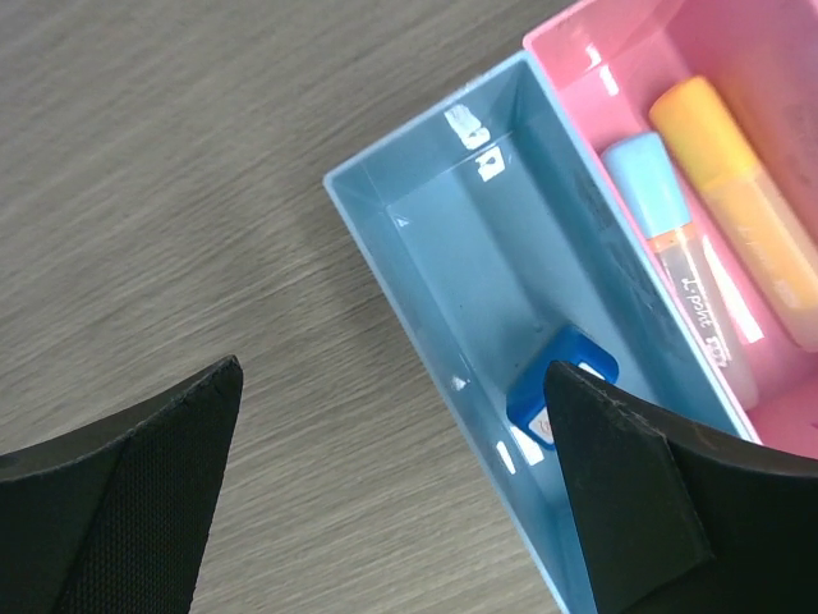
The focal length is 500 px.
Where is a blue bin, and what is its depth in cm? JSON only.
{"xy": [481, 214], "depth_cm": 22.0}
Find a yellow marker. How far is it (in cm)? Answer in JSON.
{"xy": [692, 118], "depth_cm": 19.0}
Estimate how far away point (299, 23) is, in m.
0.23
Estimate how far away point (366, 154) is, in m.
0.15
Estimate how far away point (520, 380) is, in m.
0.20
